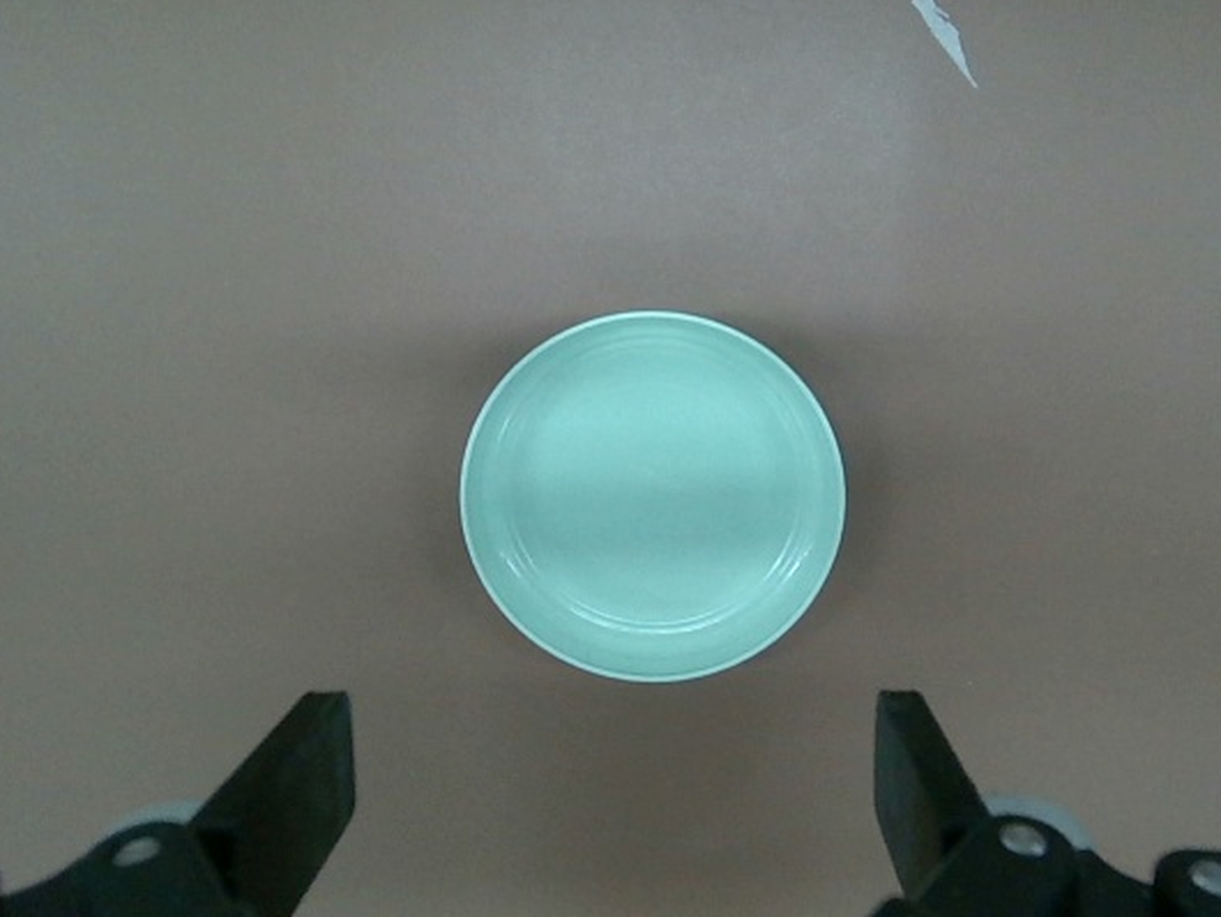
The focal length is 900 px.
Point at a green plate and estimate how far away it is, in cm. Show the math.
Position in the image: (653, 478)
Endpoints: (461, 496), (844, 496)
Span in pixels = 844 - 461 = 383 px
True span ~ 19.9 cm
Distance = focal length * true span / span in pixels = 900 * 19.9 / 383 = 46.8 cm
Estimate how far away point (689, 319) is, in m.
0.449
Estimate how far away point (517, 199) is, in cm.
46.2
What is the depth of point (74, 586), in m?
0.500
